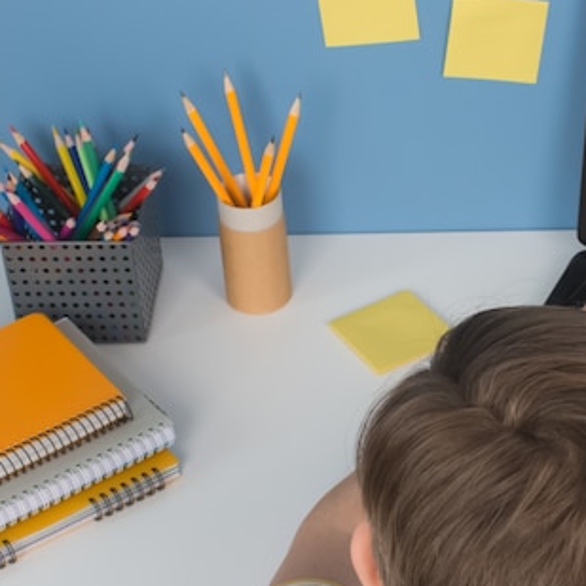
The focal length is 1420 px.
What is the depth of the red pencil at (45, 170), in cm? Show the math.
Opposite edges: (10, 127), (76, 210)
True size across the line of sight ≈ 9.1 cm
Apparent size = √((76 − 10)² + (210 − 127)²) = 106 px
Distance from the camera = focal length × true size ÷ apparent size = 1420 × 9.1 ÷ 106 = 121.9 cm
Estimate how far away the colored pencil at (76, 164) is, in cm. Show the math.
Opposite edges: (62, 134), (89, 190)
True size across the line of sight ≈ 5.3 cm
Apparent size = √((89 − 62)² + (190 − 134)²) = 62 px
Distance from the camera = focal length × true size ÷ apparent size = 1420 × 5.3 ÷ 62 = 121.4 cm
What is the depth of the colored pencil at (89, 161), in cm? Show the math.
Opposite edges: (79, 125), (94, 183)
True size across the line of sight ≈ 5.0 cm
Apparent size = √((94 − 79)² + (183 − 125)²) = 60 px
Distance from the camera = focal length × true size ÷ apparent size = 1420 × 5.0 ÷ 60 = 118.3 cm
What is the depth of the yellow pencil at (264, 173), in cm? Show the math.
Opposite edges: (271, 141), (255, 207)
True size across the line of sight ≈ 5.7 cm
Apparent size = √((271 − 255)² + (207 − 141)²) = 68 px
Distance from the camera = focal length × true size ÷ apparent size = 1420 × 5.7 ÷ 68 = 119.0 cm
